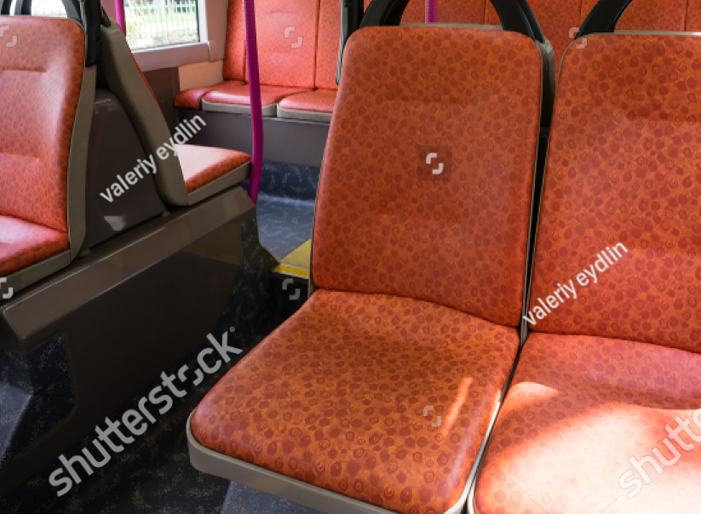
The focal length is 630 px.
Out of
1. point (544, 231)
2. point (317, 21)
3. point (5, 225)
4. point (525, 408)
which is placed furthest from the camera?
point (317, 21)

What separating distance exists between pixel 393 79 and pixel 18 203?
143cm

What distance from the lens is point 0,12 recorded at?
8.36 feet

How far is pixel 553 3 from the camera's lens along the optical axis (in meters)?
4.11

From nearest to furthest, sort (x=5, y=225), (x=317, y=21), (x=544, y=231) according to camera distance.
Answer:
(x=544, y=231) < (x=5, y=225) < (x=317, y=21)

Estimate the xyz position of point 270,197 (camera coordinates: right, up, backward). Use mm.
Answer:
(-517, 418, -4274)

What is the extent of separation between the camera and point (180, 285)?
2443 millimetres

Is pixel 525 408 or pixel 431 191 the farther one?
pixel 431 191

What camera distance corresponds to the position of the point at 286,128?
4.21m

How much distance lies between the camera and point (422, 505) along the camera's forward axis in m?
1.03

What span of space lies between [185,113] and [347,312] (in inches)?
146

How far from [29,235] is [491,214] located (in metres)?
1.48

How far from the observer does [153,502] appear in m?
2.05

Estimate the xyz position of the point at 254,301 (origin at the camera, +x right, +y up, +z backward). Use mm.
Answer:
(-408, -185, -2866)

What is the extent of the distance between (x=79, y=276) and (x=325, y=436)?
4.20ft

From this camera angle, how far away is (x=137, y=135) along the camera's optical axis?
2348 millimetres

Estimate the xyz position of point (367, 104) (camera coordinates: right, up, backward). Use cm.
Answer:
(5, 40, -158)

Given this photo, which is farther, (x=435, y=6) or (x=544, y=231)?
(x=435, y=6)

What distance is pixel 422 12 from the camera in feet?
15.5

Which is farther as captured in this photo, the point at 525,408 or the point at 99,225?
the point at 99,225

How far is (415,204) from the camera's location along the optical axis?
1.56 meters

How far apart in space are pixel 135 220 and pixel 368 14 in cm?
122

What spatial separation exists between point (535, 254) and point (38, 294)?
4.79 ft
